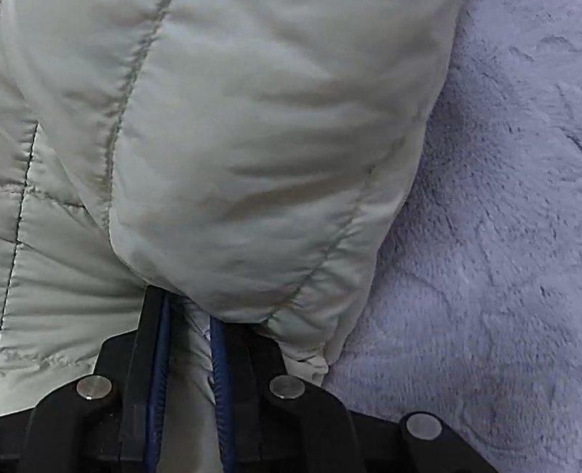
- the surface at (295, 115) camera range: 3 inches.
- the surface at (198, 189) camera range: 3 inches.
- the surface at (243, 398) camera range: 3 inches.
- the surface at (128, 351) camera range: 3 inches.
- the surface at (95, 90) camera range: 3 inches.
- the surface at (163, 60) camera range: 3 inches.
